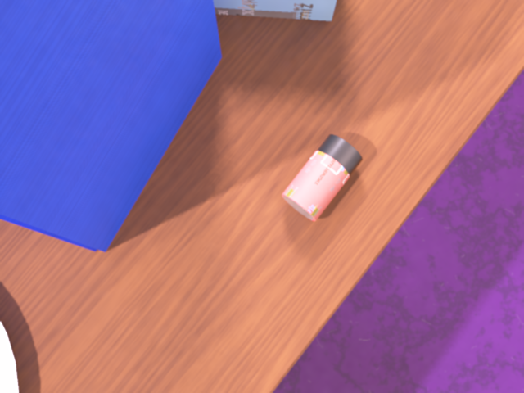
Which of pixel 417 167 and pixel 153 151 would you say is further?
pixel 417 167

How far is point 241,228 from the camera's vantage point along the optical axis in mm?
550

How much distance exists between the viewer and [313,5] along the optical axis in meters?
0.55

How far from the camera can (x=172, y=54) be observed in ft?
1.46

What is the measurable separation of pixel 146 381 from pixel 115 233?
0.383 feet

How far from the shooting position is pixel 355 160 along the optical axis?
0.53 meters

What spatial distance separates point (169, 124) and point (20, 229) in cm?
14.8

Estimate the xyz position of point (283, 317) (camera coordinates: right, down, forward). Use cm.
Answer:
(1.7, 9.4, 54.0)

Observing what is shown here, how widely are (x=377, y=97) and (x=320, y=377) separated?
0.99 metres

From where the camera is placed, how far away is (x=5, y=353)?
1.691 feet

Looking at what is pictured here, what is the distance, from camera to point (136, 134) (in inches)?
18.17

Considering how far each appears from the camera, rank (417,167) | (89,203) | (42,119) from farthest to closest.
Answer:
(417,167) > (89,203) > (42,119)

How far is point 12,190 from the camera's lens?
324 mm

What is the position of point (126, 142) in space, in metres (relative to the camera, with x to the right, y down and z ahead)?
(-0.088, -0.035, 0.450)

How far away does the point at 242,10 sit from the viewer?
568mm

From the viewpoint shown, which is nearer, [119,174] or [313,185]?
[119,174]

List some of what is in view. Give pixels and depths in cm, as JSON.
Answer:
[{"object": "battery", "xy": [322, 177], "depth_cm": 52.4}]

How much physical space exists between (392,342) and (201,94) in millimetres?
1027
